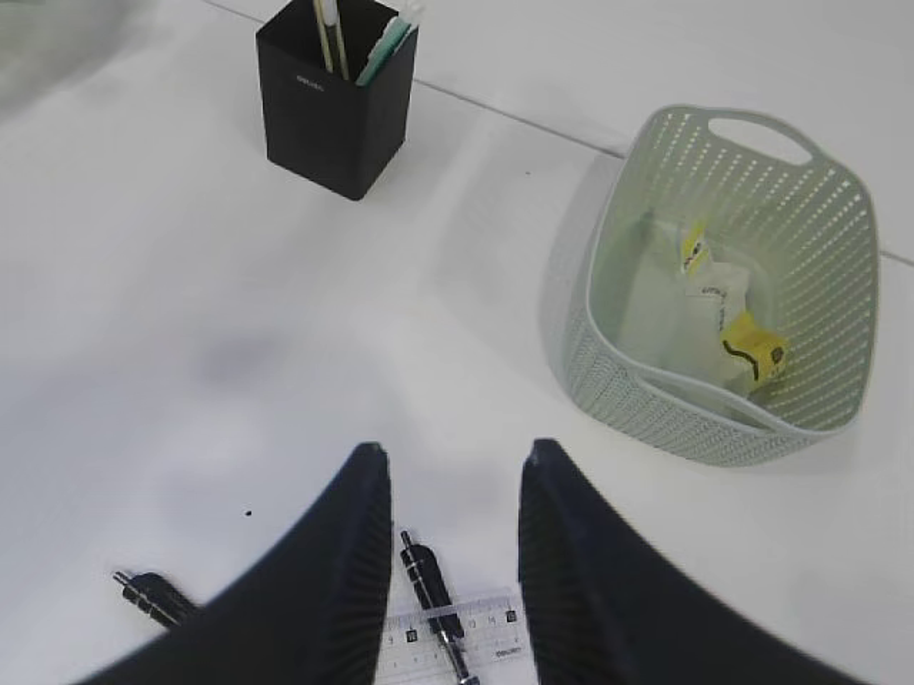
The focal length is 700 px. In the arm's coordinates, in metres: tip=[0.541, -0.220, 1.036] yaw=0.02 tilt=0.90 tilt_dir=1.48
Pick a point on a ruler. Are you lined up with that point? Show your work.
Ruler: at (450, 628)
Spot straight below the gripper: (372, 597)
Gap right in the picture ≈ 0.038 m
Gap up in the picture ≈ -0.015 m
Picture right, in the arm's axes = (cos(yaw), sin(yaw)) = (cos(0.02), sin(0.02)) = (1.000, 0.020)
Picture up, in the arm's axes = (-sin(yaw), cos(yaw)) = (-0.020, 1.000)
Move = gap right × picture right + gap up × picture up = 0.038 × (1.000, 0.020) + (-0.015) × (-0.020, 1.000) = (0.038, -0.014) m
New position = tip + move = (0.541, -0.220) + (0.038, -0.014) = (0.579, -0.234) m
Length of the move = √(0.038² + (-0.014)²) = 0.040 m
Lined up (within 0.02 m)? 0.040 ≥ 0.02, so no
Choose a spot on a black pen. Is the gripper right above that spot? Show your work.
Black pen: at (430, 578)
Spot straight below the gripper: (372, 597)
Gap right in the picture ≈ 0.028 m
Gap up in the picture ≈ 0.008 m
Picture right, in the arm's axes = (cos(yaw), sin(yaw)) = (cos(0.02), sin(0.02)) = (1.000, 0.020)
Picture up, in the arm's axes = (-sin(yaw), cos(yaw)) = (-0.020, 1.000)
Move = gap right × picture right + gap up × picture up = 0.028 × (1.000, 0.020) + 0.008 × (-0.020, 1.000) = (0.028, 0.009) m
New position = tip + move = (0.541, -0.220) + (0.028, 0.009) = (0.569, -0.211) m
Length of the move = √(0.028² + 0.009²) = 0.029 m
Lined up (within 0.02 m)? 0.029 ≥ 0.02, so no
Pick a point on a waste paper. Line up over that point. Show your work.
Waste paper: at (721, 306)
Spot straight below the gripper: (372, 597)
Gap right in the picture ≈ 0.225 m
Gap up in the picture ≈ 0.181 m
Picture right, in the arm's axes = (cos(yaw), sin(yaw)) = (cos(0.02), sin(0.02)) = (1.000, 0.020)
Picture up, in the arm's axes = (-sin(yaw), cos(yaw)) = (-0.020, 1.000)
Move = gap right × picture right + gap up × picture up = 0.225 × (1.000, 0.020) + 0.181 × (-0.020, 1.000) = (0.221, 0.185) m
New position = tip + move = (0.541, -0.220) + (0.221, 0.185) = (0.762, -0.035) m
Length of the move = √(0.221² + 0.185²) = 0.288 m
Lined up before the move (within 0.02 m)? 0.288 ≥ 0.02, so no
